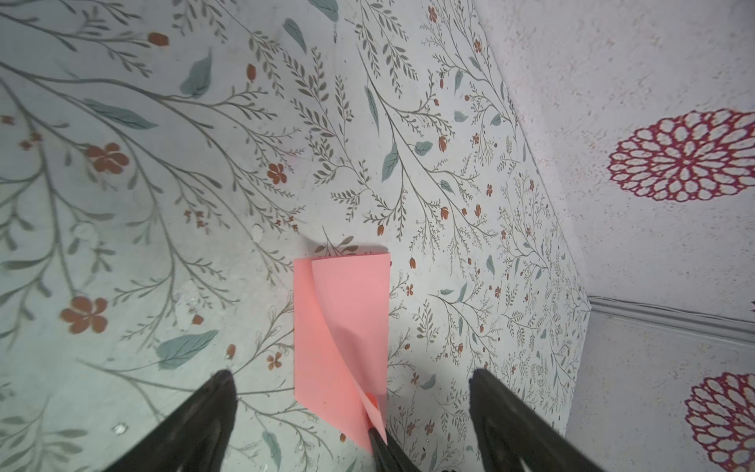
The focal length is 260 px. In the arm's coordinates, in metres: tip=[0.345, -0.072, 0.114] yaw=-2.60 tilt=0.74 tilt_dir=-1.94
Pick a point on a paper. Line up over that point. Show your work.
Paper: at (342, 287)
Going straight down, the gripper lands at: (257, 306)
Gap right in the image ~ 0.071 m
Gap up in the image ~ 0.003 m
Image right, in the arm's axes = (cos(yaw), sin(yaw)) = (cos(-2.60), sin(-2.60)) = (-0.857, -0.516)
Image up, in the arm's axes = (-sin(yaw), cos(yaw)) = (0.516, -0.857)
Move = gap right * image right + gap up * image up = 0.071 * (-0.857, -0.516) + 0.003 * (0.516, -0.857) = (-0.059, -0.039) m
Target = tip + move = (0.345, -0.072) + (-0.059, -0.039) = (0.286, -0.111) m
Distance to move = sqrt((-0.059)**2 + (-0.039)**2) = 0.071 m
Lined up already (within 0.02 m)? 0.071 >= 0.02, so no
